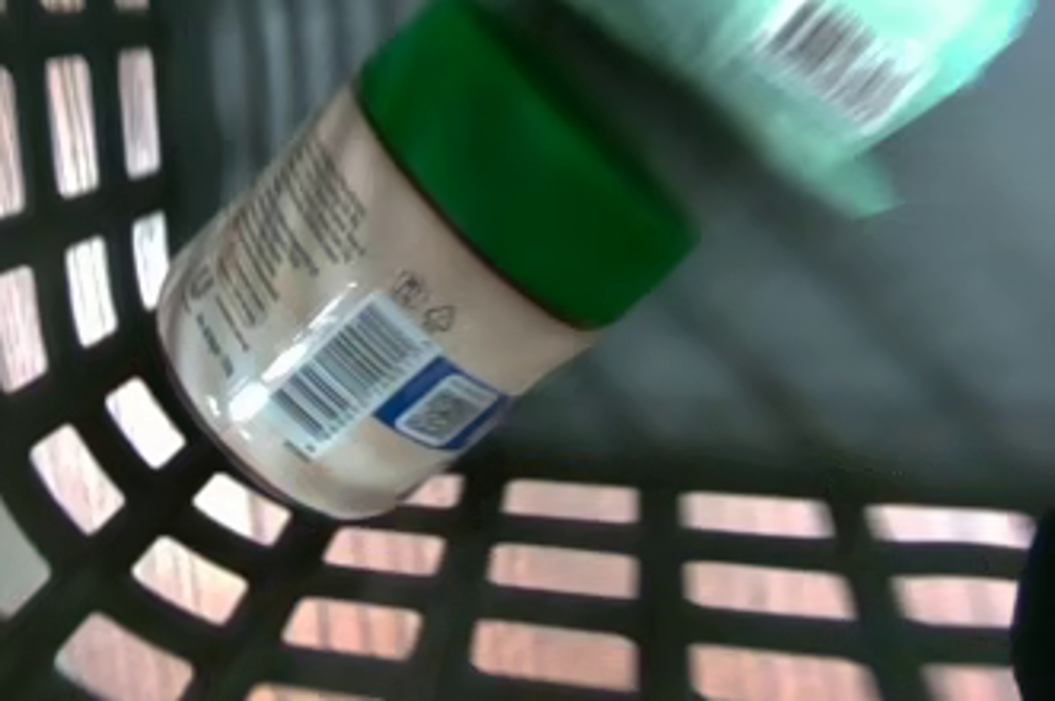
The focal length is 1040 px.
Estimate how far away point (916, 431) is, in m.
0.219
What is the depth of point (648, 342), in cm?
22.8
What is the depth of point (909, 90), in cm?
19.2
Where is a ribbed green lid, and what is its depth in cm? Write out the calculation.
Location: (562, 208)
Edge pixels: (396, 38), (641, 294)
Size in pixels = sqrt((641 - 396)**2 + (294 - 38)**2) = 354 px
Physical size ~ 6.2 cm
Distance = focal length * physical size / size in pixels = 1040 * 6.2 / 354 = 18.2 cm
